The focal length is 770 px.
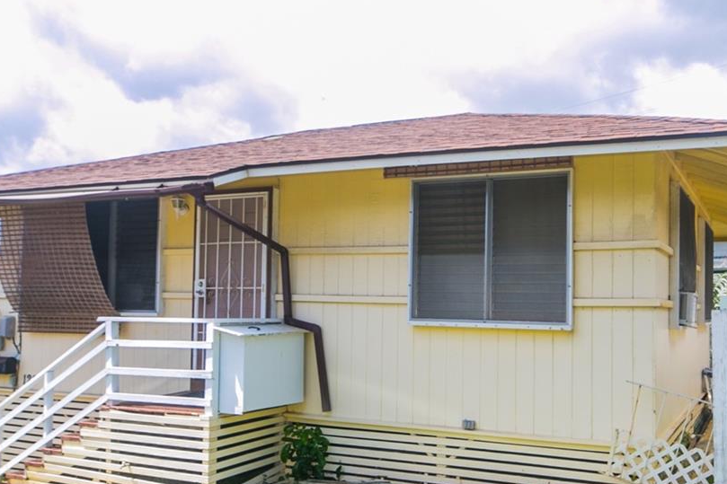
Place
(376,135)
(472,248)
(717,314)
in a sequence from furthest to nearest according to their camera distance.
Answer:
(376,135) → (472,248) → (717,314)

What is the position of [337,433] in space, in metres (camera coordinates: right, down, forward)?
(-0.28, 2.17, 8.65)

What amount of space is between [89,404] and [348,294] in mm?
3535

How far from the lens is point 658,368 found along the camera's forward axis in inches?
284

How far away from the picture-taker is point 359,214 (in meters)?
8.69

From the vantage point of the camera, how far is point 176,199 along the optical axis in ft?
31.5

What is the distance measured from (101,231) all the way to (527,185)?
5.65 m

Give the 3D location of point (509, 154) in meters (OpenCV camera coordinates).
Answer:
(1.39, -0.83, 7.19)

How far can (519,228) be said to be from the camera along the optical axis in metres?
7.73

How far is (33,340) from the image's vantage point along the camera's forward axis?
33.6ft

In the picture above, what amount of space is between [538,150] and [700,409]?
4.04 meters

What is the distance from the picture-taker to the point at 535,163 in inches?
298

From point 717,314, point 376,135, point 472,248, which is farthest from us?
point 376,135

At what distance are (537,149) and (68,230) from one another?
19.5 ft

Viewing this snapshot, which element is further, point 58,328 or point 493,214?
point 58,328

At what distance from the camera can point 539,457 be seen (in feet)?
24.7

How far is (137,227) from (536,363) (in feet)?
18.0

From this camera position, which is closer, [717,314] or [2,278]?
[717,314]

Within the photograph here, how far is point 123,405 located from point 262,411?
5.00 ft

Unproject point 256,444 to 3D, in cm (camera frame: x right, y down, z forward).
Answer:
(-115, 221, 840)

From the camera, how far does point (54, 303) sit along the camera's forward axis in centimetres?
1001

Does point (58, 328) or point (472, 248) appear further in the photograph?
point (58, 328)

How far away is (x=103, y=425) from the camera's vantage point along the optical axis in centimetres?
833
